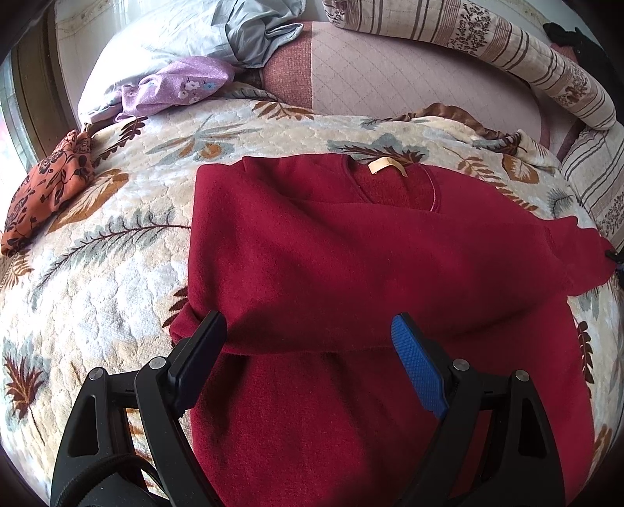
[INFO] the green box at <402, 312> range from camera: No green box in this image
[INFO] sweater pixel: <350, 272>
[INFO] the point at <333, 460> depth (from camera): 4 inches
